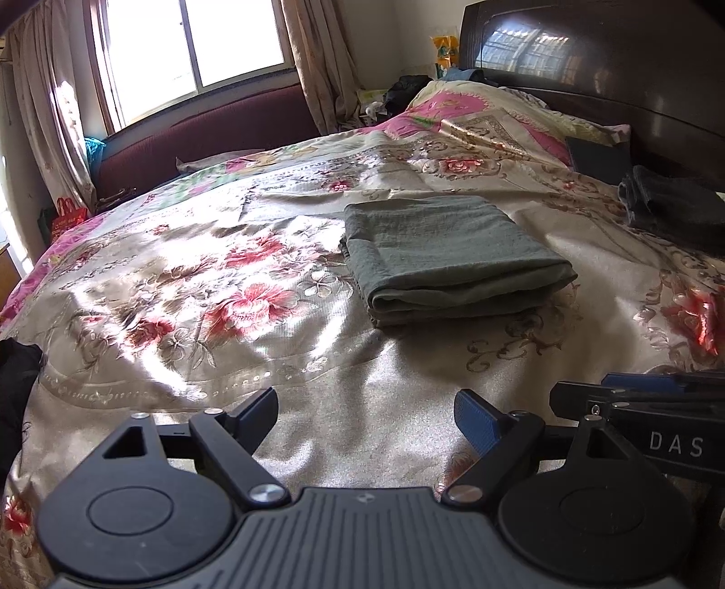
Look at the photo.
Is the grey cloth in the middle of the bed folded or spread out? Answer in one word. Folded
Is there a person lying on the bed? No, nobody is.
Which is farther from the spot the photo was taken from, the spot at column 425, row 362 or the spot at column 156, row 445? That would be the spot at column 425, row 362.
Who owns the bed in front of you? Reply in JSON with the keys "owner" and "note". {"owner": null, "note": "The photo can't show who owns the bed."}
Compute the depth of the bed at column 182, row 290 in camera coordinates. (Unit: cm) Looks like 41.4 cm.
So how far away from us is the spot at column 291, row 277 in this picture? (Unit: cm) About 39.1 cm.
